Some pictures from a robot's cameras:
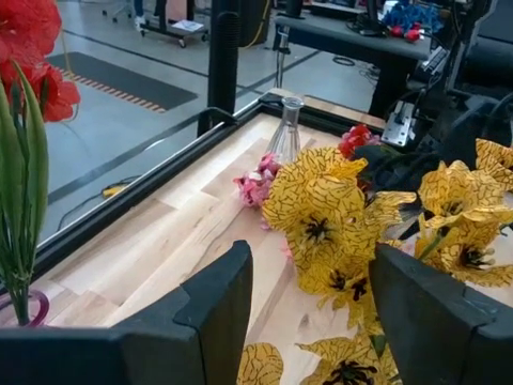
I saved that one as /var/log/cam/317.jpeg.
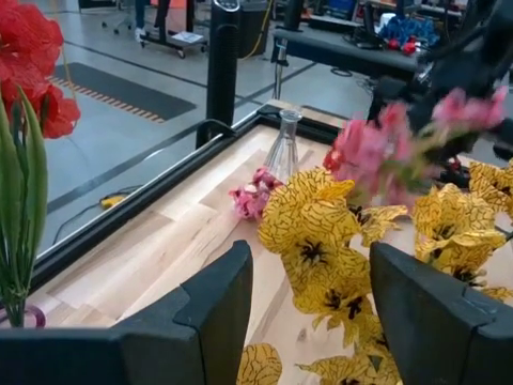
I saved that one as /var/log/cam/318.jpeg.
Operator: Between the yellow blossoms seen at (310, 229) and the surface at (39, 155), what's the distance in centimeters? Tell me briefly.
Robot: Roughly 16.4 centimetres.
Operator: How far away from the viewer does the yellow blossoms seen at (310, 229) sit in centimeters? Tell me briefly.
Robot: Maybe 11.7 centimetres.
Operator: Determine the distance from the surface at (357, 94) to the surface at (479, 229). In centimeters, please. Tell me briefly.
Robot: Just about 386.7 centimetres.
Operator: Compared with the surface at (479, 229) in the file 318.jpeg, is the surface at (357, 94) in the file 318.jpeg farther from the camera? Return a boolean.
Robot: True
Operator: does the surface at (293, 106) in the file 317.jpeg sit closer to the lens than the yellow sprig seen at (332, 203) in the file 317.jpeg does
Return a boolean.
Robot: False
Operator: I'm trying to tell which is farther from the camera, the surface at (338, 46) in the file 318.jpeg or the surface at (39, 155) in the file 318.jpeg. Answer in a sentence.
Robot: The surface at (338, 46) in the file 318.jpeg is farther.
